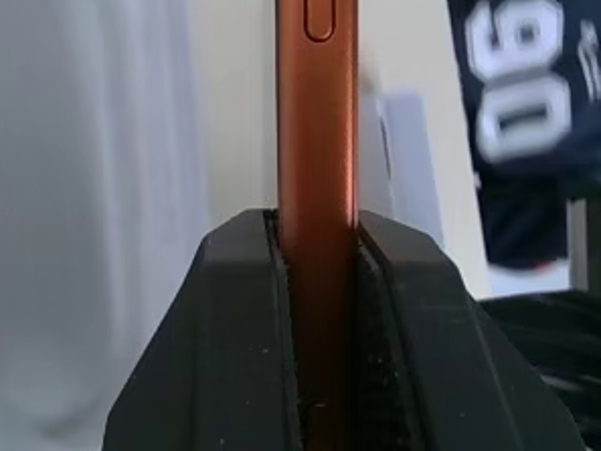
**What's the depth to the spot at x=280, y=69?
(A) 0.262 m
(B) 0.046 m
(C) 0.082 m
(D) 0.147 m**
C

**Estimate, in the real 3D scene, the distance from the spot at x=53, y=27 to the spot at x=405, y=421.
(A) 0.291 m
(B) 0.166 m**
B

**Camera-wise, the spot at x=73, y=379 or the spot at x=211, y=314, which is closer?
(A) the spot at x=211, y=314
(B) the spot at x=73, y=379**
A

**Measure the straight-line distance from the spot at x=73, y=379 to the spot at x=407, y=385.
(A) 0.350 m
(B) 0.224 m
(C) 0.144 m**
C

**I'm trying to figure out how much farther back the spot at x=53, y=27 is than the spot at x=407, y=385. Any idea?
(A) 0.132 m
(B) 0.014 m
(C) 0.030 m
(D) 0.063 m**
A

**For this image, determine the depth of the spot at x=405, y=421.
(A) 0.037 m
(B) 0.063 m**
B

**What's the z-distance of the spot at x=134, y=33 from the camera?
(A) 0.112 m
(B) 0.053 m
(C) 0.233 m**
C

